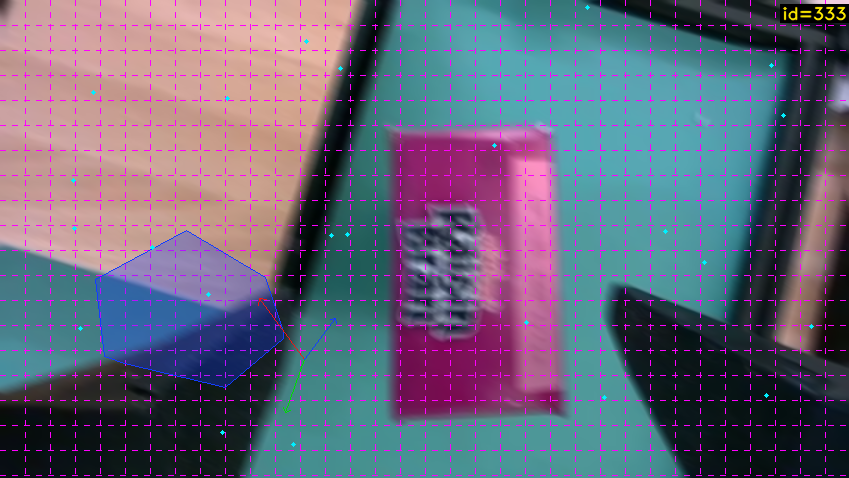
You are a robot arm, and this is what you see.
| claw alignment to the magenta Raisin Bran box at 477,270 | right by 0.003 meters and up by 0.013 meters |
